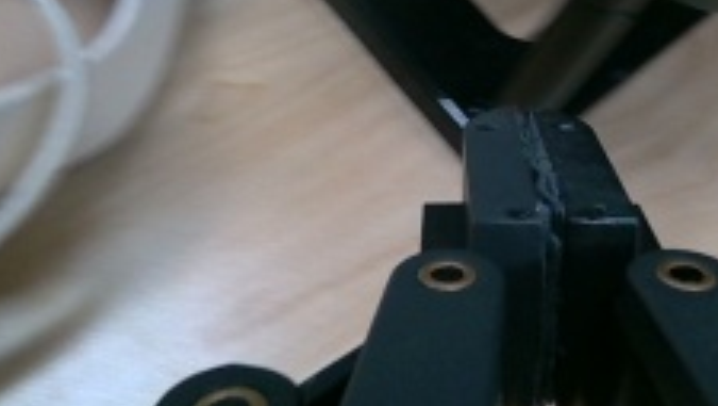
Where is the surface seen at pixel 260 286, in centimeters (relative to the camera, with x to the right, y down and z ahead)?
(-2.5, 2.1, 18.7)

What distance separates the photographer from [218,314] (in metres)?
0.182

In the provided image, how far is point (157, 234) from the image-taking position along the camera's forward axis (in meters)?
0.187

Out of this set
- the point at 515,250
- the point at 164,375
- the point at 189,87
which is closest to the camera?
the point at 515,250

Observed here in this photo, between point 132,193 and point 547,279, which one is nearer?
point 547,279

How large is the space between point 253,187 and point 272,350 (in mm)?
45

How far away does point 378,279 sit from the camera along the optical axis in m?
0.194

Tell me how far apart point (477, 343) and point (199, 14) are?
0.582ft

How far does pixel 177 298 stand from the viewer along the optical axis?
0.181 m

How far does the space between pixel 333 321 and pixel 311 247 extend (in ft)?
0.069

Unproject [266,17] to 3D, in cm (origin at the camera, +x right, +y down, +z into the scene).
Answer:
(-2.9, -5.9, 22.1)

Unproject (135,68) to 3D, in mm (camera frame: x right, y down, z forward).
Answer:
(-57, -35, 185)

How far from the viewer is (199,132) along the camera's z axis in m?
0.201

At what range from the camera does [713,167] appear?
23.5 cm

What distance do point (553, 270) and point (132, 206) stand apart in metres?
0.134

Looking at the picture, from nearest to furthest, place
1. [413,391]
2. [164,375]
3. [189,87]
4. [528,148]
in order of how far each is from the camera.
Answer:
[413,391], [528,148], [164,375], [189,87]

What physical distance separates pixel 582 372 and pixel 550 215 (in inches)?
0.80

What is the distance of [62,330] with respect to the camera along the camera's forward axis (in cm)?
17.4

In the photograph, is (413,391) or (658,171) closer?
(413,391)

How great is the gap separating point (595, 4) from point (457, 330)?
11.0cm

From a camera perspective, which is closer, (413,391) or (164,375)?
(413,391)

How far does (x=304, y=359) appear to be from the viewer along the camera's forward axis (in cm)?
18.2

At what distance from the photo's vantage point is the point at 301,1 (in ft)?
0.743
